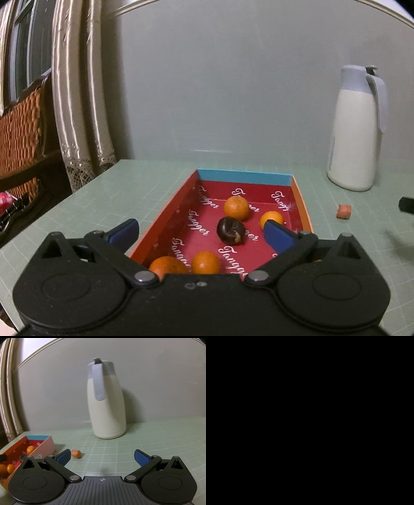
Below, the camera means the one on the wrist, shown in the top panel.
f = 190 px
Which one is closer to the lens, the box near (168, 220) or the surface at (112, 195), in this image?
The box near (168, 220).
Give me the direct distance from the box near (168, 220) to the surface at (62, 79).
0.579 m.
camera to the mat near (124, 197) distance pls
0.372 m.
